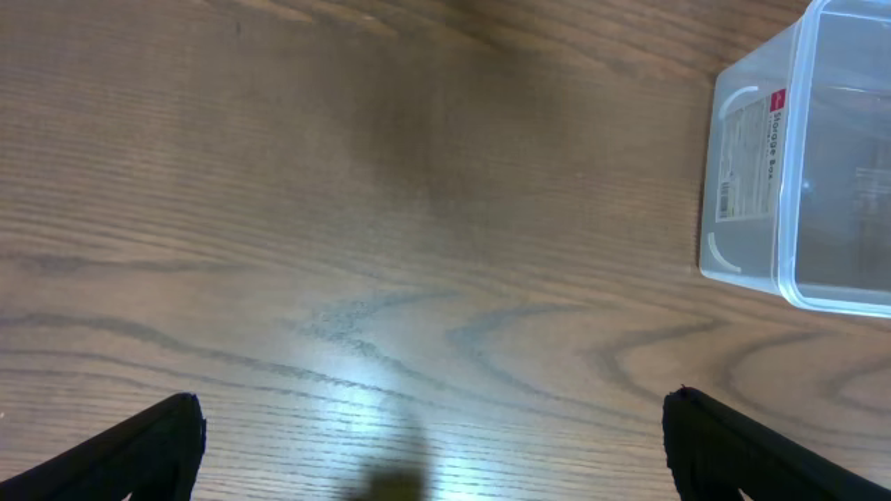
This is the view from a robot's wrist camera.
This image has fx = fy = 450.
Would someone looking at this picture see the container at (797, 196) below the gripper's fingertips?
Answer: no
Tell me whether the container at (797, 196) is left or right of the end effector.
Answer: right
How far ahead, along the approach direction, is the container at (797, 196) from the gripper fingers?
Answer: 16.8cm
